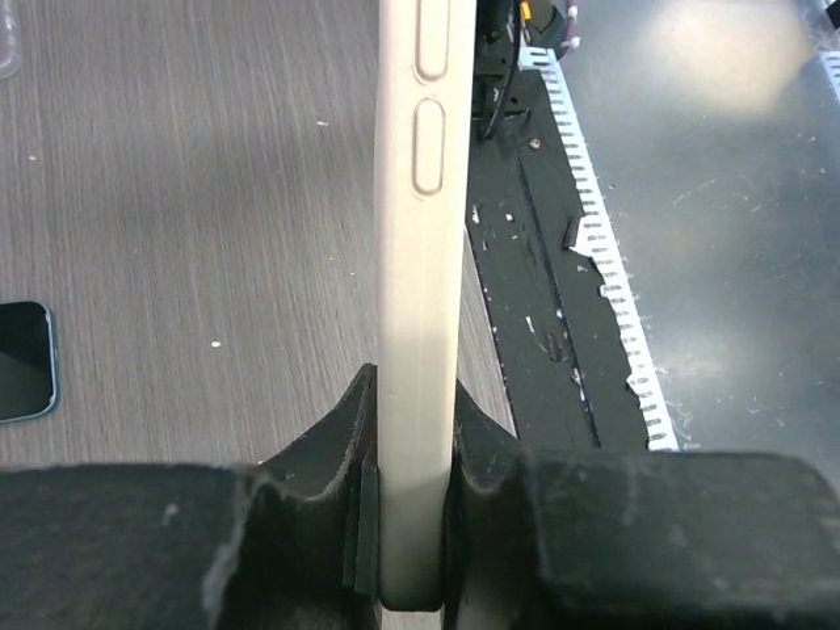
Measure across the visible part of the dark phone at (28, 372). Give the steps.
Real size ≈ 6.9 cm
Edge pixels: (28, 302), (28, 418)
Size in pixels = 418 − 302 = 116 px
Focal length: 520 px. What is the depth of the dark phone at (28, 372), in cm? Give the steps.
Distance from the camera = focal length × real size / size in pixels = 520 × 6.9 / 116 = 30.9 cm
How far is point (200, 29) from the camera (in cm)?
38.9
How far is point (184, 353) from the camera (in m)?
0.32
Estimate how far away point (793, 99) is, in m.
0.53
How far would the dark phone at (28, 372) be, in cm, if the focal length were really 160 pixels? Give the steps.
Distance from the camera = focal length × real size / size in pixels = 160 × 6.9 / 116 = 9.5 cm
